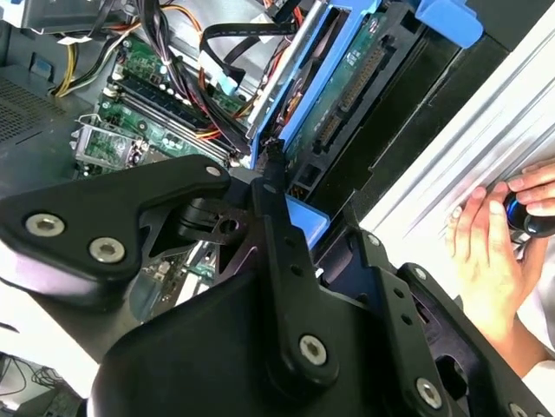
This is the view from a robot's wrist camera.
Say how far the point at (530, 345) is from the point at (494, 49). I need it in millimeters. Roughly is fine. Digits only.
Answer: 551
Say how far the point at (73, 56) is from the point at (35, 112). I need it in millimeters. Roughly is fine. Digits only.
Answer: 65
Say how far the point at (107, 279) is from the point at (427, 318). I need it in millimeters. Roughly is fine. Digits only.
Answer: 92
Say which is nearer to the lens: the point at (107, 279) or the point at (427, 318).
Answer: point at (107, 279)
